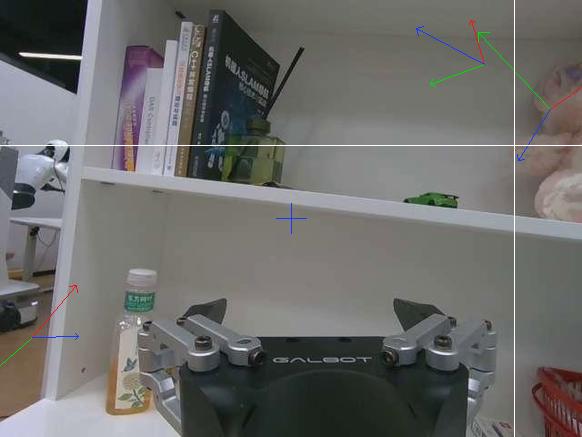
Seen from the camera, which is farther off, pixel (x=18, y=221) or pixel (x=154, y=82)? pixel (x=18, y=221)
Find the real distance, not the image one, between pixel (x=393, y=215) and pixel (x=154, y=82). about 417 mm
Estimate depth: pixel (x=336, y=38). about 679 mm
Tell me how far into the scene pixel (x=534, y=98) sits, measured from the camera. about 592 mm
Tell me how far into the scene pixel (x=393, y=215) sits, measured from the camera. about 427 mm
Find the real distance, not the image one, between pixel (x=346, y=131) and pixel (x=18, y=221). about 3476 mm
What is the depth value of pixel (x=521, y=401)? about 613 mm
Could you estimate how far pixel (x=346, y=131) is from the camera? about 676 mm
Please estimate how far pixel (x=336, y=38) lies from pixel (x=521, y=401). about 733 mm
